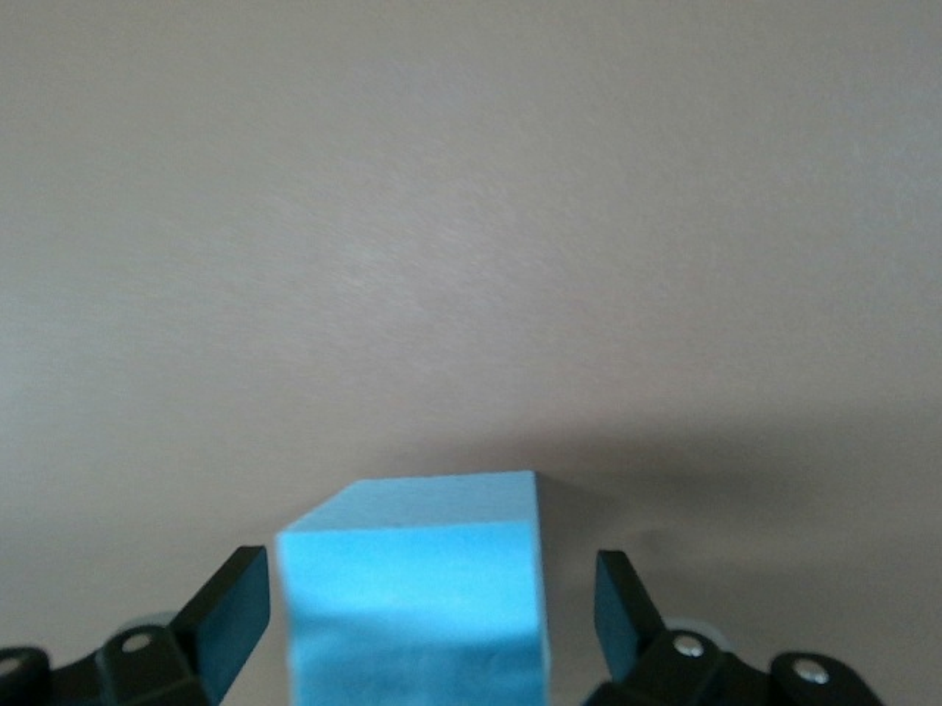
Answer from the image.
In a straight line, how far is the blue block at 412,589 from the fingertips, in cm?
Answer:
4.1 cm
